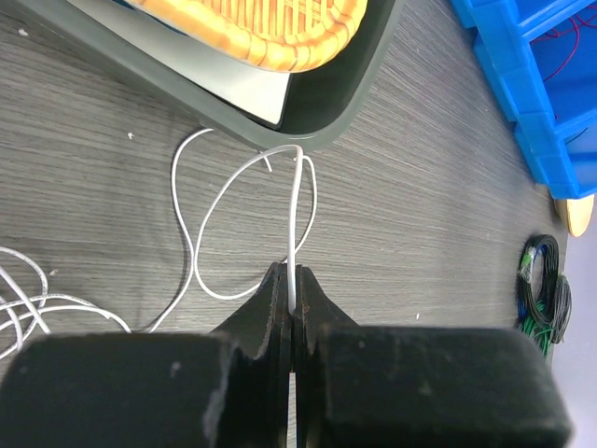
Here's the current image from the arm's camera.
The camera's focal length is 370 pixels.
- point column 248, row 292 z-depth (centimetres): 23.1
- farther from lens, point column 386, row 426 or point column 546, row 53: point column 546, row 53
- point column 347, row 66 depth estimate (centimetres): 20.2
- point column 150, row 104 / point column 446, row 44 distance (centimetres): 31.0
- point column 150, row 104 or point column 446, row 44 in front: point column 150, row 104
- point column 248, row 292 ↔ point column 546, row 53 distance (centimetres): 52.0
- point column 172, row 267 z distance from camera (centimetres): 19.8
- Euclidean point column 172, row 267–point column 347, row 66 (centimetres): 14.6
